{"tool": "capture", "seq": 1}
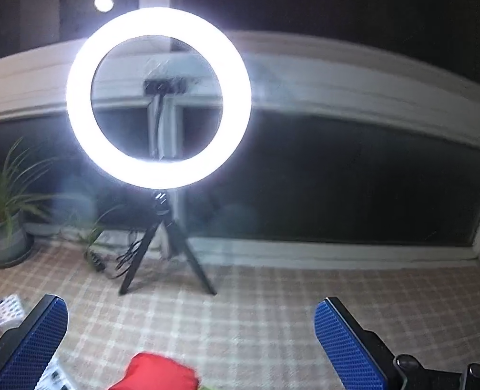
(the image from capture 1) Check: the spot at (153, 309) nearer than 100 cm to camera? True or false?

True.

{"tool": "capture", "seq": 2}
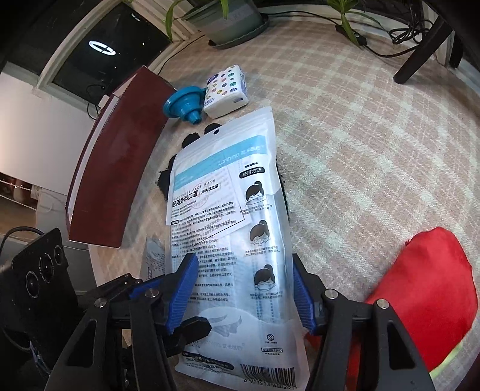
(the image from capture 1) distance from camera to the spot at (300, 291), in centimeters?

About 54.3 cm.

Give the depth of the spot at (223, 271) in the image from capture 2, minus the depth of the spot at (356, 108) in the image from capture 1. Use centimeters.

-36.9 cm.

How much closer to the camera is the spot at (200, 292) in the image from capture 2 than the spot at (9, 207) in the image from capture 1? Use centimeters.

35.9 cm.

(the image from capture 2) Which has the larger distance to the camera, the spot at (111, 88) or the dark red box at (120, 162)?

The spot at (111, 88).

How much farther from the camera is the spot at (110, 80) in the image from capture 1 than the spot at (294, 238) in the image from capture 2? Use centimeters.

31.4 cm.

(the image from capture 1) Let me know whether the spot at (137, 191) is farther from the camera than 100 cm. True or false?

False.

